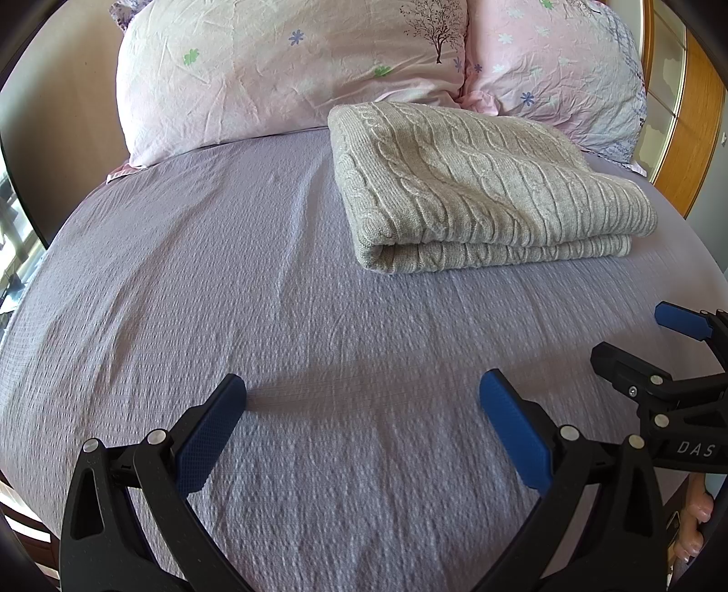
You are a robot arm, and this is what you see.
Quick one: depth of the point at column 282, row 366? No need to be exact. 12 centimeters
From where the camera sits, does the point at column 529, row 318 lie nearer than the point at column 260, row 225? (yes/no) Yes
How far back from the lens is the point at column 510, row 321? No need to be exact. 13 centimeters
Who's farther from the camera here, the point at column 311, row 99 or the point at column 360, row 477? The point at column 311, row 99
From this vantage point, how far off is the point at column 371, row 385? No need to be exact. 11 centimeters
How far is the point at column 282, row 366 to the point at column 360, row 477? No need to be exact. 6 centimeters
